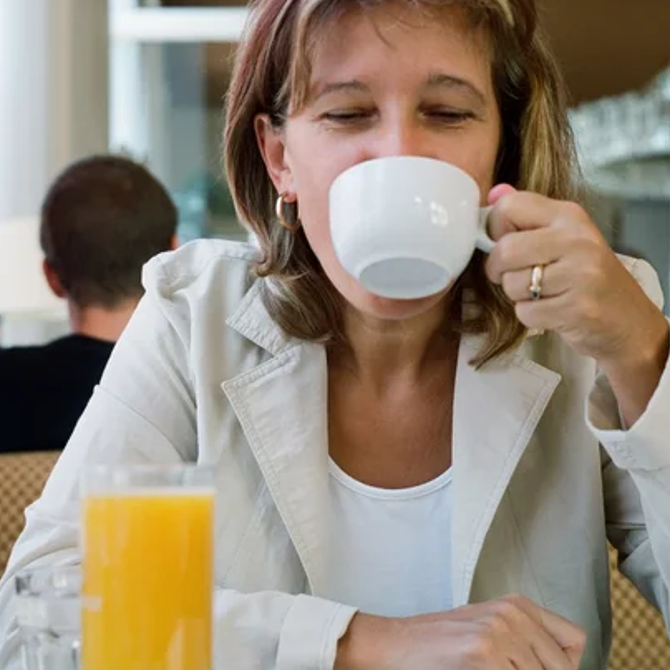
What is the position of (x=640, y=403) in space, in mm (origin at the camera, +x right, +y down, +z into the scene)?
(214, 48, 1034)

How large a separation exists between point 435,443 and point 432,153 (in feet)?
0.95

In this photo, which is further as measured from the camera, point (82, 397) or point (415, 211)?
point (82, 397)

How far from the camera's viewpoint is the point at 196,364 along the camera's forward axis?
1306mm

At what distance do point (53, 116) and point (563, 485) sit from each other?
3.25 meters

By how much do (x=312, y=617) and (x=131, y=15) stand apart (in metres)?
5.91

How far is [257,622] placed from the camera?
105 centimetres

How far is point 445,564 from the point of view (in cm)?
127

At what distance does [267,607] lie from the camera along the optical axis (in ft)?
3.48

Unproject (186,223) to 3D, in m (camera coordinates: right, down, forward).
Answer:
(-0.61, -0.46, 6.08)

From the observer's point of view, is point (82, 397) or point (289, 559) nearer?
point (289, 559)

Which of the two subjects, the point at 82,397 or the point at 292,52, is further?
the point at 82,397

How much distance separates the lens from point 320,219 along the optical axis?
4.07ft

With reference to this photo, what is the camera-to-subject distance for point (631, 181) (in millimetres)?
6229

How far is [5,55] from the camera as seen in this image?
4224 mm

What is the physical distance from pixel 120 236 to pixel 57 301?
0.59m

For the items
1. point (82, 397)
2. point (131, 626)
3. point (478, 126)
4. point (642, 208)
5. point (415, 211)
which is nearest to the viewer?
point (131, 626)

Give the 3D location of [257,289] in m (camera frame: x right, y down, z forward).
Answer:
(-0.07, -0.04, 1.38)

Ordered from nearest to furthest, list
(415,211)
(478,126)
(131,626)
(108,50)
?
(131,626)
(415,211)
(478,126)
(108,50)

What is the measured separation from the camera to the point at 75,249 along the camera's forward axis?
2536 millimetres

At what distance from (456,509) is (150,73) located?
5.65 metres

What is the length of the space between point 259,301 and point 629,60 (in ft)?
27.1

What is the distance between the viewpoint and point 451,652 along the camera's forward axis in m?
0.98
